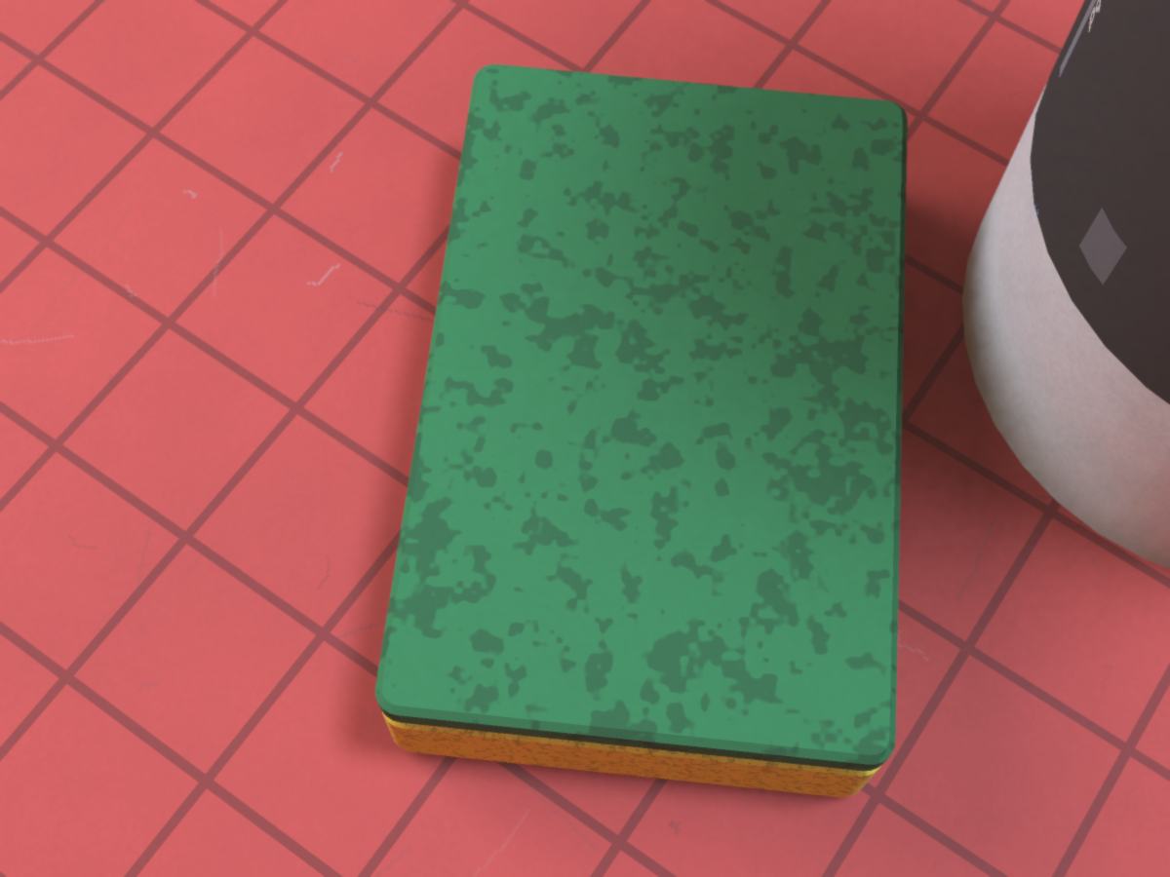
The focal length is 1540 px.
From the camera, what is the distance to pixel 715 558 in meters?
0.208

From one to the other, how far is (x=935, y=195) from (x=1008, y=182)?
30 millimetres

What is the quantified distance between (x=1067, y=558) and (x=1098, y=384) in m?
0.035

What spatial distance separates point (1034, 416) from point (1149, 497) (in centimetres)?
2.0

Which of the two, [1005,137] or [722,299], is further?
[1005,137]

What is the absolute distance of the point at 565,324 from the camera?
0.728 ft

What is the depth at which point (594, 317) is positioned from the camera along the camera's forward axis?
0.730ft

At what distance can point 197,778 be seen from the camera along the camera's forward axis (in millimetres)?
219

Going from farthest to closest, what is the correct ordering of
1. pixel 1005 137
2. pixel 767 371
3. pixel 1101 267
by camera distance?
pixel 1005 137
pixel 767 371
pixel 1101 267

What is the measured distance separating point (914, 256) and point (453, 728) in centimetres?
11.2

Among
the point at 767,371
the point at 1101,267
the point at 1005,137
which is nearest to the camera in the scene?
the point at 1101,267

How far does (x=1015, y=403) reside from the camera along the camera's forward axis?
0.768 feet

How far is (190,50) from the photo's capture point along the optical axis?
0.271 meters

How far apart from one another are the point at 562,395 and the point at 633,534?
2.3 centimetres

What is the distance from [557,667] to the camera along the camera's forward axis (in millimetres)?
201

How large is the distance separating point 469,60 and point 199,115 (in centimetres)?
4.7

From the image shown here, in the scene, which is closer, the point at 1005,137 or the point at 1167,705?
the point at 1167,705

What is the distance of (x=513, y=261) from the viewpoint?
0.226 m

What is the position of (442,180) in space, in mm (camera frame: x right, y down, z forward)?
(-24, -43, 260)

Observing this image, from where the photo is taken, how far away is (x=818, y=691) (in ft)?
0.658

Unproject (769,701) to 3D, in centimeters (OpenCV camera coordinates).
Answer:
(2.4, 3.4, 20.0)

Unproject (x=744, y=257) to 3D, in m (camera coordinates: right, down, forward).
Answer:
(0.023, -0.027, 0.227)
